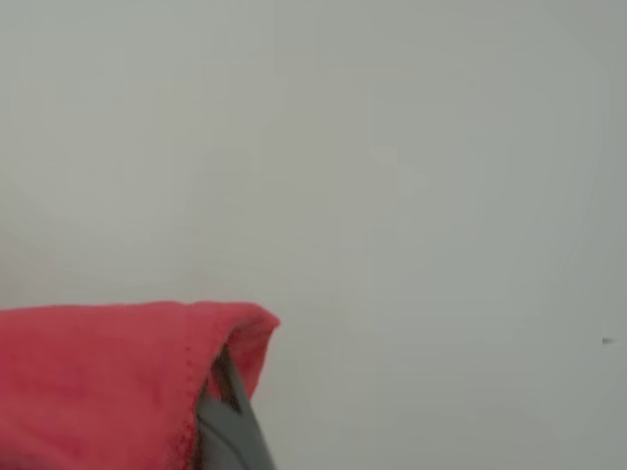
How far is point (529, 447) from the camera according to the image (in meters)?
0.382

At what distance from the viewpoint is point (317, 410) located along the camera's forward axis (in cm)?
36.1

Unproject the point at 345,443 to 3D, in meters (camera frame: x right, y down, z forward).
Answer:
(0.021, 0.145, 0.374)

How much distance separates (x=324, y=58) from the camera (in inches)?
10.75

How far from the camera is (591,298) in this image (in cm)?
33.9

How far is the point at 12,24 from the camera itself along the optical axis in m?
0.251

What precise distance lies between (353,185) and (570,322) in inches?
6.05

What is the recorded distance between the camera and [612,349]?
35.4 centimetres

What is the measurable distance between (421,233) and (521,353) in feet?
0.339

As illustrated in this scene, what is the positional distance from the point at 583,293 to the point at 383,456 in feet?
0.535

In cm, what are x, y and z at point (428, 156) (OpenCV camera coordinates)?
(5.8, -4.0, 29.8)

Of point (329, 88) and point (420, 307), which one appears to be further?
point (420, 307)

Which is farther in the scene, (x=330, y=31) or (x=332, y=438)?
(x=332, y=438)

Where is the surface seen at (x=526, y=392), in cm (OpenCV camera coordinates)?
(13.0, 9.9, 36.3)

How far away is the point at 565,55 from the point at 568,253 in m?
0.107

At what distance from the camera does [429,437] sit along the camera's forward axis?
1.232 ft

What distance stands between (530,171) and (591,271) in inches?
2.85

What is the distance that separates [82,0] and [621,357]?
366mm

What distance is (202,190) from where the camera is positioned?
295mm

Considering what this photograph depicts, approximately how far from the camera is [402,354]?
346 millimetres
